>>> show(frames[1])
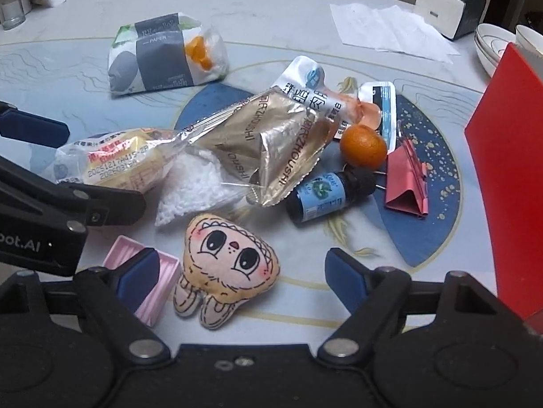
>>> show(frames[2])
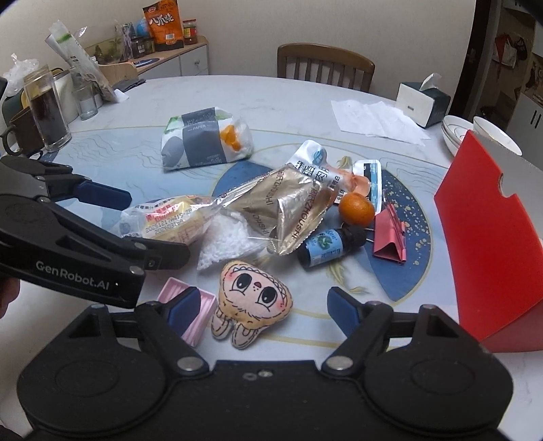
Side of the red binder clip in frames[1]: right.
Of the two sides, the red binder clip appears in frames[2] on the right.
